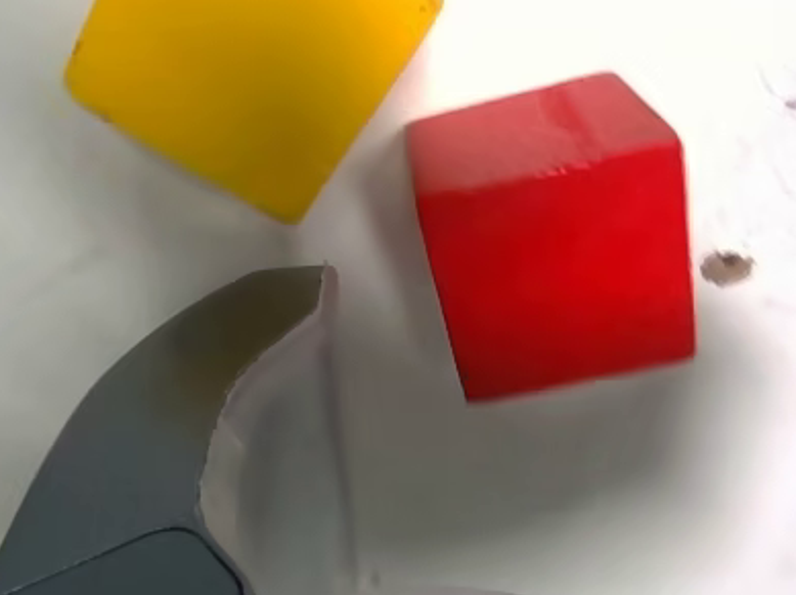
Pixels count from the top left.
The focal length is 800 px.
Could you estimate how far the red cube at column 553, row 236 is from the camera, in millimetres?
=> roughly 120 millimetres
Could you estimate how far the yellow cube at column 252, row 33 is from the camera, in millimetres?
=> roughly 108 millimetres
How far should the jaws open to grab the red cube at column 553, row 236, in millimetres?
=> roughly 39 millimetres
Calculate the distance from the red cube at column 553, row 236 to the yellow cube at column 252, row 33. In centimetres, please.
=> roughly 5.2 centimetres
